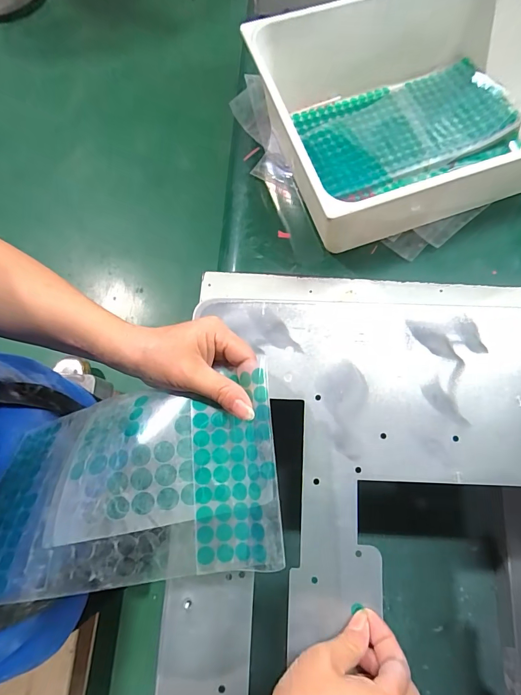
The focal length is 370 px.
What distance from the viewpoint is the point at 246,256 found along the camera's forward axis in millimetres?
494

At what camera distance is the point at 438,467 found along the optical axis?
287 millimetres

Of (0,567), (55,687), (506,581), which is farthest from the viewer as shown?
(55,687)

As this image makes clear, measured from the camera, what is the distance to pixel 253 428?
0.262m

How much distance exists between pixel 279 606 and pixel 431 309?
334mm

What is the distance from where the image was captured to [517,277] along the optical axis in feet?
1.507

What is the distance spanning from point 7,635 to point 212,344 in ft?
1.054

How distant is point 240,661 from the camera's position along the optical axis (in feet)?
0.872

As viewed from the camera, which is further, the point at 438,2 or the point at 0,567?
the point at 438,2

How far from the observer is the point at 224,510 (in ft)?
0.848

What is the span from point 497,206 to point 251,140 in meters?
0.360

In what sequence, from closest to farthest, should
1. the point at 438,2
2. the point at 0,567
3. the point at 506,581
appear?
the point at 0,567 < the point at 506,581 < the point at 438,2

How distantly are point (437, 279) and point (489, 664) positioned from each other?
431 millimetres

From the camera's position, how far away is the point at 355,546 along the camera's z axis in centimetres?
27.8

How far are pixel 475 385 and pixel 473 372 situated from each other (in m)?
0.012

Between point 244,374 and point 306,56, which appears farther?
point 306,56

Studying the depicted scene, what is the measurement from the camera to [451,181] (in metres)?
0.379

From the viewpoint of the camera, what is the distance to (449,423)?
11.65 inches

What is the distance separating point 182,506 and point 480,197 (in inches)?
19.94

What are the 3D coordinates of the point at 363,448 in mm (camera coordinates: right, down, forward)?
(86, 84, 296)

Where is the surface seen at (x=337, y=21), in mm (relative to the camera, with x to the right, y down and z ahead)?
(97, -402, 472)

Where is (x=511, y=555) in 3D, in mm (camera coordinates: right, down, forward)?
(263, 217, 357)

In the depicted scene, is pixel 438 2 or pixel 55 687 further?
pixel 55 687
